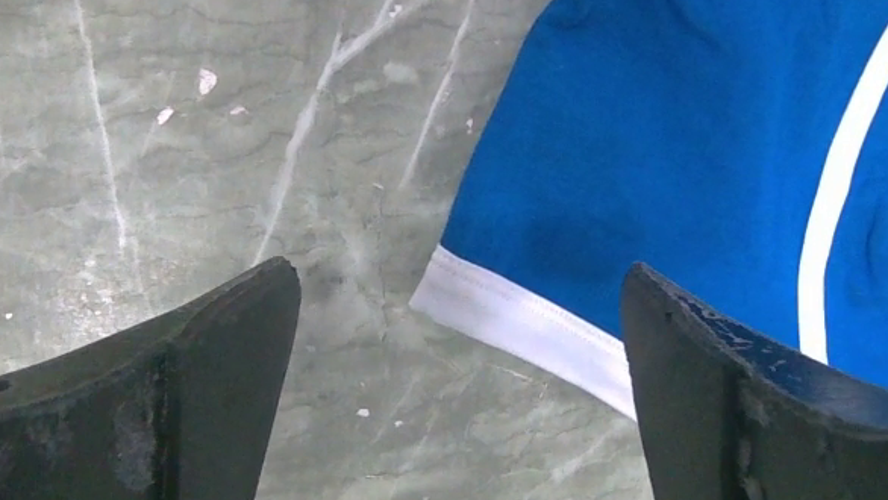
### From the tips of the fingers, how far forward along the approach axis is the blue cloth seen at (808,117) (mm)? Digits only.
64

### Which way must you shift to be aligned with the blue cloth: left or right?
right

